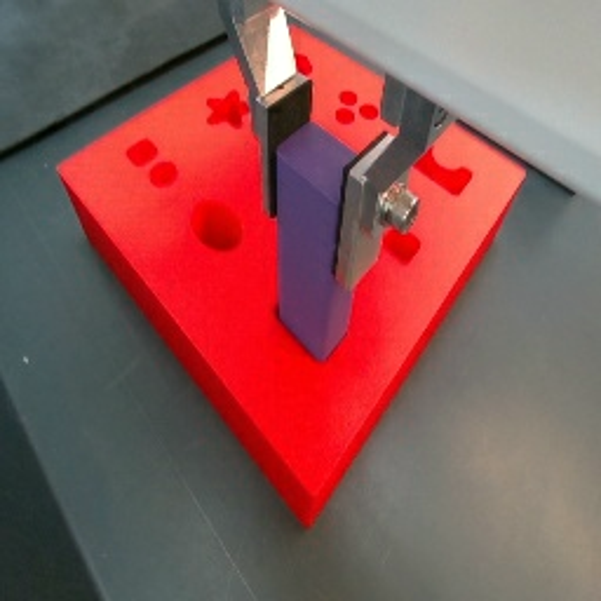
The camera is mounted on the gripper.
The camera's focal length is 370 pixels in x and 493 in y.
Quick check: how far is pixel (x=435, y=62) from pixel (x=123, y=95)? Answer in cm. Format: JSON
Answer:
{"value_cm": 38.5}
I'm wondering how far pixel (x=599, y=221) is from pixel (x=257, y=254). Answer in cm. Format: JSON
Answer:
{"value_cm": 30.1}
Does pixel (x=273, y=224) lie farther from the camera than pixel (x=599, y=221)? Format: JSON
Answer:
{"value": false}
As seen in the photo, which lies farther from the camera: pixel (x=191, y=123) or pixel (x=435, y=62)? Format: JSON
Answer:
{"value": "pixel (x=191, y=123)"}
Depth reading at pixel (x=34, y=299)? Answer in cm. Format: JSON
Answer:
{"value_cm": 25.4}
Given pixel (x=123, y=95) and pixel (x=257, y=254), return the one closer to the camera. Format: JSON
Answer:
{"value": "pixel (x=257, y=254)"}
